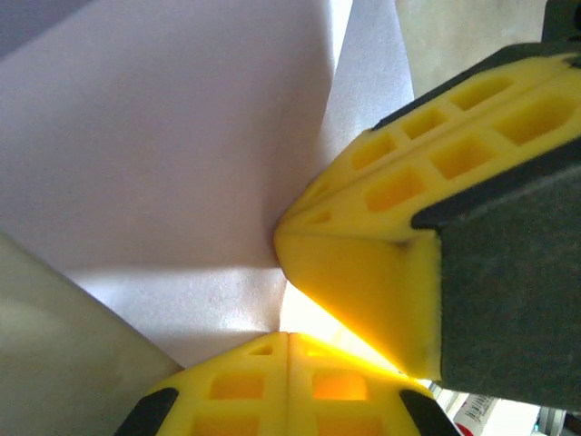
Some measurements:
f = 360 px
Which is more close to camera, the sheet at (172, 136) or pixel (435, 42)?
The sheet at (172, 136).

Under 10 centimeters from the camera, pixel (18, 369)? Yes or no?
Yes.

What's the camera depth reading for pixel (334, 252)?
6.4 centimeters.

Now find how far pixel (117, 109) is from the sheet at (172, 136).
1.0 centimeters.

